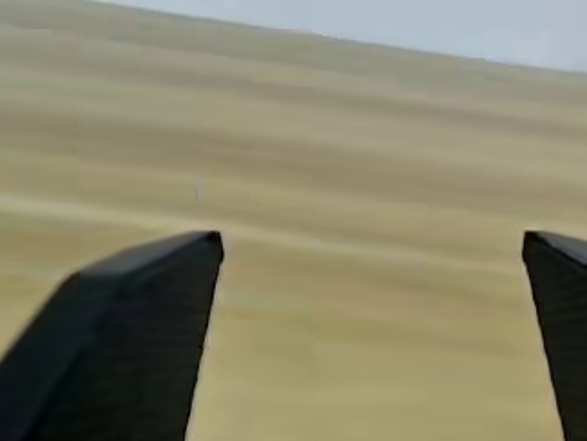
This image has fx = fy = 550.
camera range to point (x=221, y=73) (cm) = 44
nearer to lens (point (x=111, y=142) / point (x=374, y=95)) = point (x=111, y=142)
camera depth of point (x=379, y=256) (cm) = 27
distance camera to point (x=312, y=198) (cm) = 30
